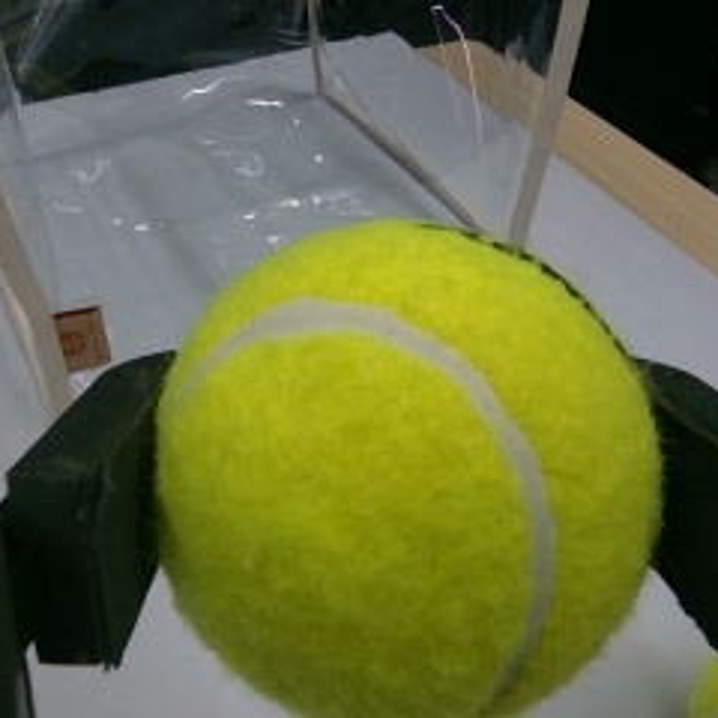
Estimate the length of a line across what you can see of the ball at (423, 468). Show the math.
True size ≈ 5.8 cm
Edge pixels: (157, 468), (659, 468)
Size in the image = 659 − 157 = 502 px
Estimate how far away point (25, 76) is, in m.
0.394
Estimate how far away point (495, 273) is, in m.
0.072
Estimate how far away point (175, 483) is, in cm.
7.5
